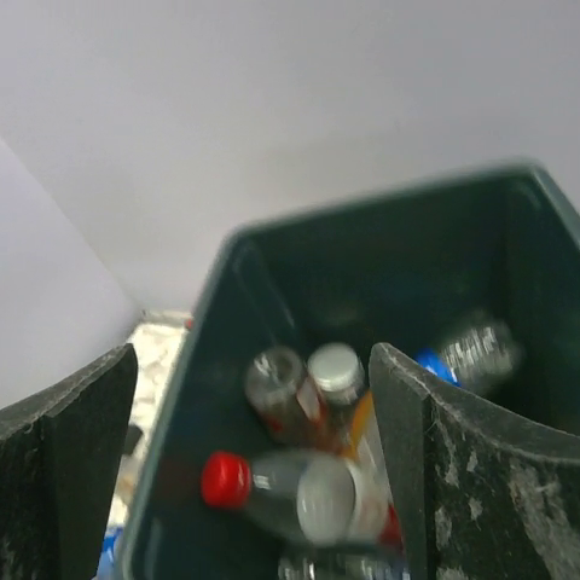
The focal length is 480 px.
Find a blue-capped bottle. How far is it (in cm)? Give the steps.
Pixel: (479, 355)
Edge pixels: (452, 330), (494, 388)
Span in pixels = √((494 − 452)² + (388 − 330)²) = 72 px
Physical span ≈ 6.4 cm
Distance = focal length × physical span ÷ span in pixels = 480 × 6.4 ÷ 72 = 42.7 cm
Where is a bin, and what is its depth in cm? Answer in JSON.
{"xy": [382, 268], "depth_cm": 45.0}
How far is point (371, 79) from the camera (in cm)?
48.8
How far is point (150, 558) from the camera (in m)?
0.254
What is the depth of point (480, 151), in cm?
49.4
